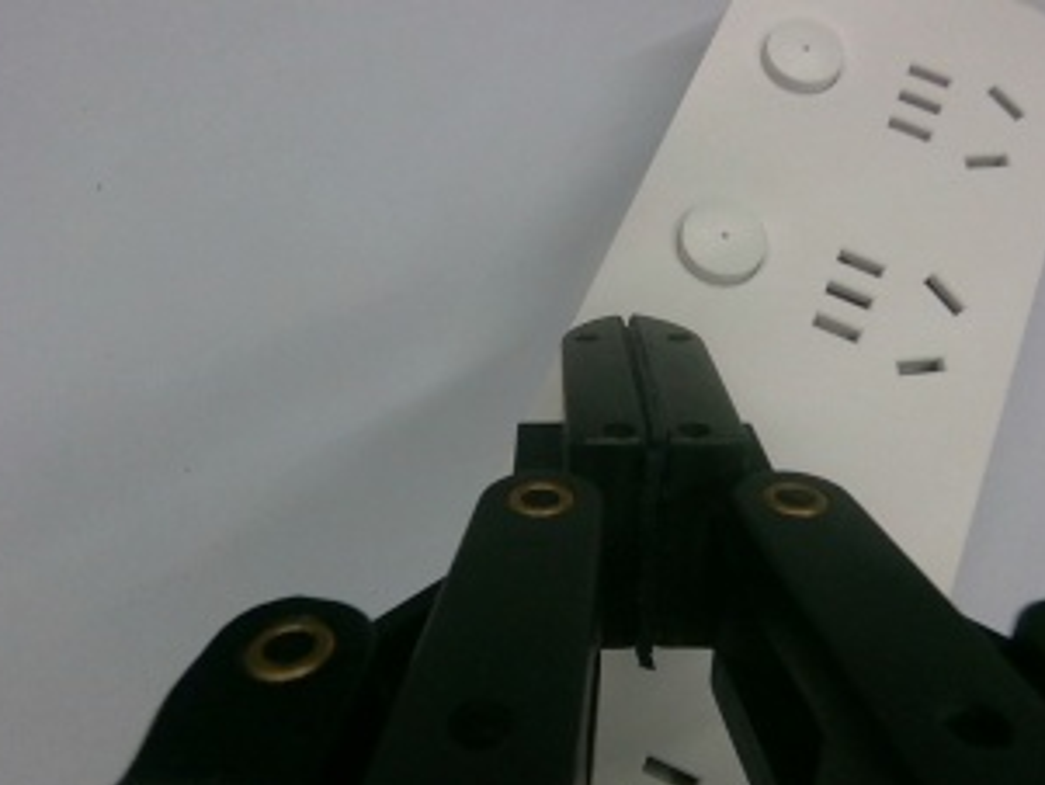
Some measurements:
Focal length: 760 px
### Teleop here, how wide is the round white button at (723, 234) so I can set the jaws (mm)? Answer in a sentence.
Measured across, the round white button at (723, 234) comes to 14 millimeters.

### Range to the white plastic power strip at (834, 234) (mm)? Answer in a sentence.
In this image, the depth of the white plastic power strip at (834, 234) is roughly 128 millimeters.

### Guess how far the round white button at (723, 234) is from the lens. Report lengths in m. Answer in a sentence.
Relative to the camera, the round white button at (723, 234) sits at a depth of 0.125 meters.

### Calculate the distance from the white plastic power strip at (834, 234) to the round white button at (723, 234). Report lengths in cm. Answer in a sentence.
In the real scene, the white plastic power strip at (834, 234) and the round white button at (723, 234) are separated by 1.9 centimeters, point to point.

